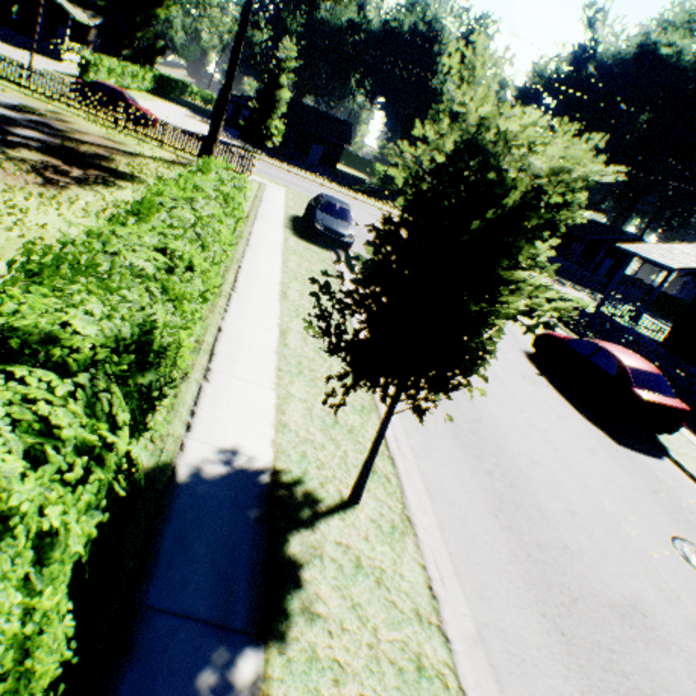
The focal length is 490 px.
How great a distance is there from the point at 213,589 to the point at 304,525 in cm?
140

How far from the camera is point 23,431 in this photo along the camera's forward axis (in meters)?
2.49

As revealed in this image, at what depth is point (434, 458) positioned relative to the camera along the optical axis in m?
8.50

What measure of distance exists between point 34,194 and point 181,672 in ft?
37.9

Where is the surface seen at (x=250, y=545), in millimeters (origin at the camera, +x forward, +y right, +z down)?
(5075, -1030, 2014)

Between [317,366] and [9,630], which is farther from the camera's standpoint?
[317,366]

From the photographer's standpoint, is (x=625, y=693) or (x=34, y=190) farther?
(x=34, y=190)

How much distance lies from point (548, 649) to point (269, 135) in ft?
132

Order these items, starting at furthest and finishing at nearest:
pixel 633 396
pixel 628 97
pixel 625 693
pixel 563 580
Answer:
pixel 628 97 → pixel 633 396 → pixel 563 580 → pixel 625 693

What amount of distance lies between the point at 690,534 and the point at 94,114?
93.0 ft

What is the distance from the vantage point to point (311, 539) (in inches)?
218

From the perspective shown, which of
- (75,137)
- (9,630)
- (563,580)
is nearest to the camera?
(9,630)

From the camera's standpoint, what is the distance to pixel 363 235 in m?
25.2

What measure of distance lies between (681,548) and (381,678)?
24.8 feet

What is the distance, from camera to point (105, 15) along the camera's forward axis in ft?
156

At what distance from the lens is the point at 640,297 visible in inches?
2394

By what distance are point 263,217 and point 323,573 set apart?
15.9 metres

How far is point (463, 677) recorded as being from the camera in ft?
16.3

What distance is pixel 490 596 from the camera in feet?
20.5

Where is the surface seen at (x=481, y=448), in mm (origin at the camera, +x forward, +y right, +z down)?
(9597, 2425, 1831)

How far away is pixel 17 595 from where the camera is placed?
2.00 m

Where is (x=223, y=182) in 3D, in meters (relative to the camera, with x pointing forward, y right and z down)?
(10.88, -2.95, -3.90)

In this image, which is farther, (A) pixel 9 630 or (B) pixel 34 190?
(B) pixel 34 190
